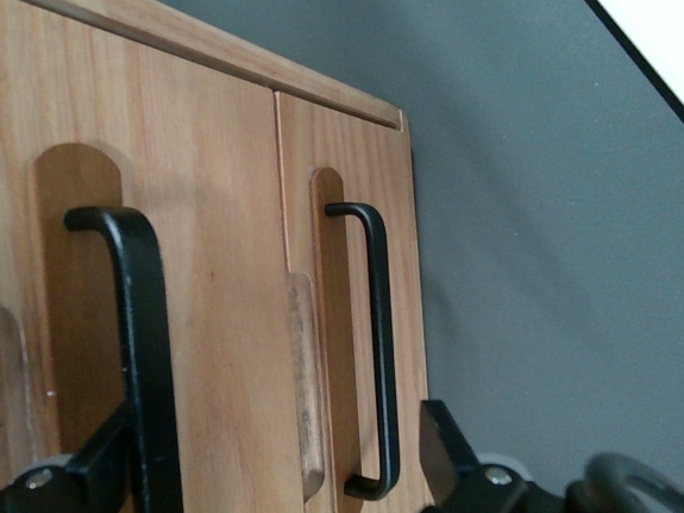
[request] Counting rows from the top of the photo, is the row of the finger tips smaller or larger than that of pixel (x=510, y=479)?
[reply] smaller
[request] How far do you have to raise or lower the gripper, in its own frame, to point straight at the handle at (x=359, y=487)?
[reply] 3.6 inches down
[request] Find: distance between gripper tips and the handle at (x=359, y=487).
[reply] 5.2 inches
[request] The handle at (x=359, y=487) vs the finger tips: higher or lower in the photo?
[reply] lower
